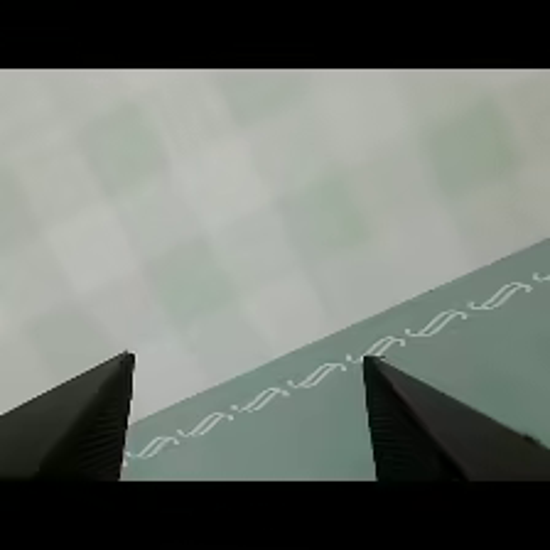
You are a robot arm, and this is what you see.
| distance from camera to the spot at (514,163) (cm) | 29.3 |
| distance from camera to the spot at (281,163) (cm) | 30.0 |
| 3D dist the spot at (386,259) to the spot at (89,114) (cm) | 17.0 |
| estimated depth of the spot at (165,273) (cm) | 31.8 |
